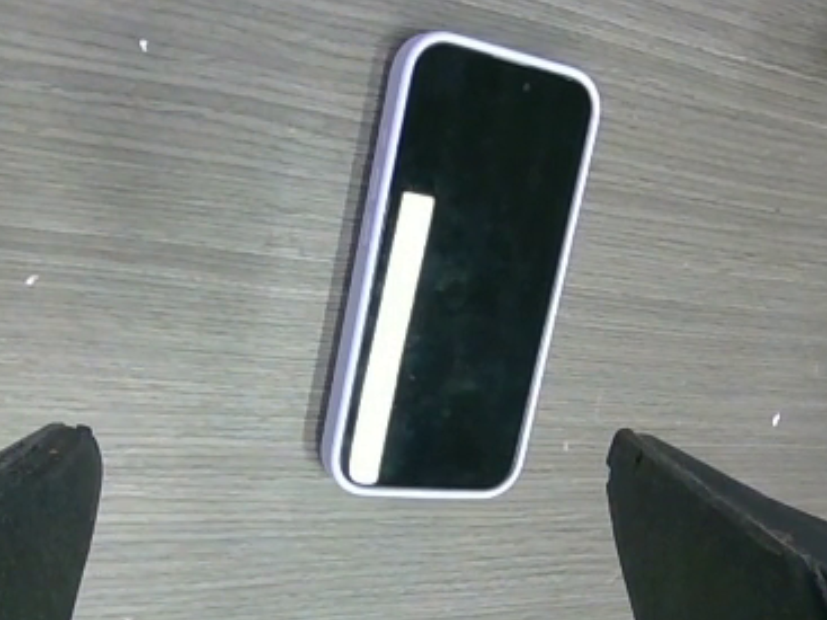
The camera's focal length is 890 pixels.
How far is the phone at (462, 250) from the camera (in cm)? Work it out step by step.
Physical size ≈ 14.9 cm
Endpoints: (414, 495), (503, 49)
Size in pixels = sqrt((503 - 414)^2 + (495 - 49)^2) = 455 px
Distance from the camera = focal length * physical size / size in pixels = 890 * 14.9 / 455 = 29.1 cm
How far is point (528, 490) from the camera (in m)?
0.339
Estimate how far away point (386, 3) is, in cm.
27.1
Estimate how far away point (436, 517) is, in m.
0.324
